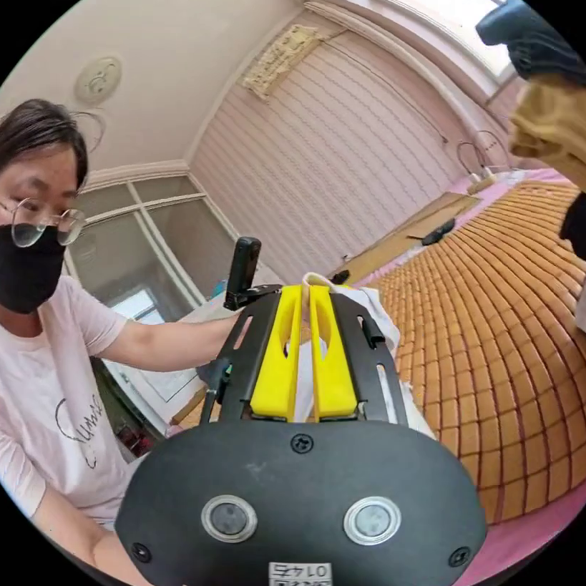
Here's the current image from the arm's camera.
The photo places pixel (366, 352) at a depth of 0.074 m.
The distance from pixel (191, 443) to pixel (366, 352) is 0.068 m.
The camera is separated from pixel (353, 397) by 0.060 m.
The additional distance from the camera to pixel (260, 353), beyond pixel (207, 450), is 0.034 m.
